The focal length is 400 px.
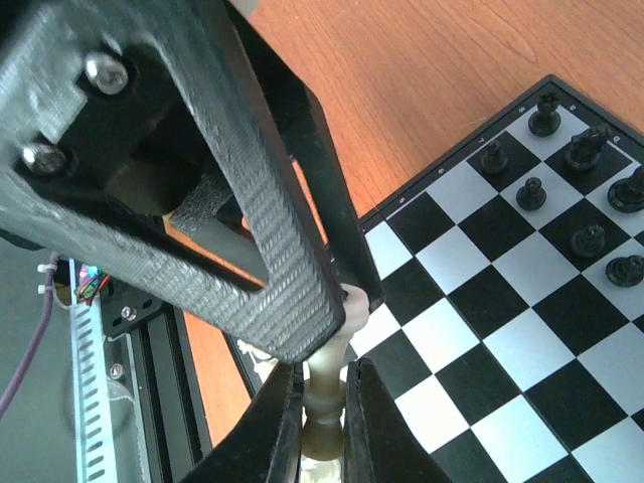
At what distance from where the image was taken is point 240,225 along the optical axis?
0.14m

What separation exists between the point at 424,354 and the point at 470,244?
7.1 cm

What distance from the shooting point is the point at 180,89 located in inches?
2.67

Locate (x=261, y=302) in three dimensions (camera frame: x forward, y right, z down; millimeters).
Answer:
(73, -11, 12)

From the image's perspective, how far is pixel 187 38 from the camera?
2.57 inches

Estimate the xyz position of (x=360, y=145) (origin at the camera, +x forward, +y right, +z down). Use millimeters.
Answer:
(307, 30, -73)

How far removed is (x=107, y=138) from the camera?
8.0cm

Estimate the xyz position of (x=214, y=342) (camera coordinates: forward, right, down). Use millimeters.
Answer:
(302, -82, 79)

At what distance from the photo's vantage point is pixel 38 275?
416mm

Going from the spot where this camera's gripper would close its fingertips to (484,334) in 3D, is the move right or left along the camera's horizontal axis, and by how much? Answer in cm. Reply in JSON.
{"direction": "right", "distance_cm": 8.8}

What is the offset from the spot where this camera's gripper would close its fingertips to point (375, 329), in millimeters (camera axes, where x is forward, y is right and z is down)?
(145, 32, 22)

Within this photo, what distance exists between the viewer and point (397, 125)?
11.84 inches

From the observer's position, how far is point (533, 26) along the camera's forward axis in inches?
11.14

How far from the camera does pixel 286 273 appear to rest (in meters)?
0.07

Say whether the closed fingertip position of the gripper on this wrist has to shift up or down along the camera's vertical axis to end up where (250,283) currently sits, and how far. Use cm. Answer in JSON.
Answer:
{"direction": "up", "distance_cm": 2.4}

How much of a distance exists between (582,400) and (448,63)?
0.24 metres

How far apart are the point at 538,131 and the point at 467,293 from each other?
0.355ft

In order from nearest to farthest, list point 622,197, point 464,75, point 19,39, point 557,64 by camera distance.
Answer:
point 19,39 < point 622,197 < point 557,64 < point 464,75

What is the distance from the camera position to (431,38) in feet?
1.03

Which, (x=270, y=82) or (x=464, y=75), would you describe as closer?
(x=270, y=82)

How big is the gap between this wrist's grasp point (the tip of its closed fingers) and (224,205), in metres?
0.07

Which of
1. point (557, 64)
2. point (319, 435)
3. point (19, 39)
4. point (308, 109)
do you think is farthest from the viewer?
point (557, 64)

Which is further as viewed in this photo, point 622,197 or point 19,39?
point 622,197

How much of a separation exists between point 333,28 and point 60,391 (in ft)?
1.36

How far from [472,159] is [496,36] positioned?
0.374 feet

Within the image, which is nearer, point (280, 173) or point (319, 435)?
point (280, 173)

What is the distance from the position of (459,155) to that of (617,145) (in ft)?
0.28
